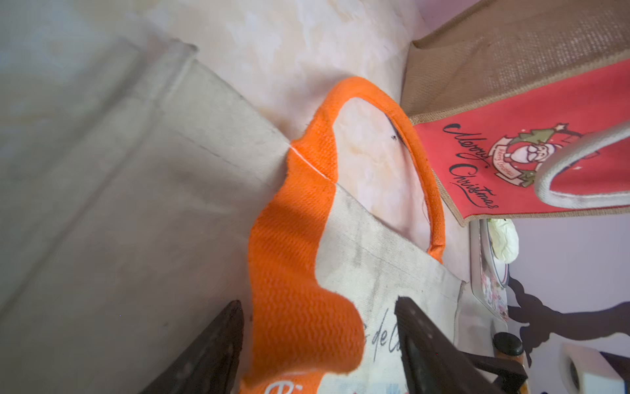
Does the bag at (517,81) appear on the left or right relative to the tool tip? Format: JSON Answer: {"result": "right"}
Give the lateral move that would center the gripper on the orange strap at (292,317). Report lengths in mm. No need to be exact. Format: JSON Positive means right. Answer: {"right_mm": -8}
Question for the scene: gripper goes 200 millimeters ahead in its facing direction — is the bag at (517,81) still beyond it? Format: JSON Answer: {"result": false}
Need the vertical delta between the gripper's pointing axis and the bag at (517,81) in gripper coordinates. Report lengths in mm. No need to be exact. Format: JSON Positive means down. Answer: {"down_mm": -80}
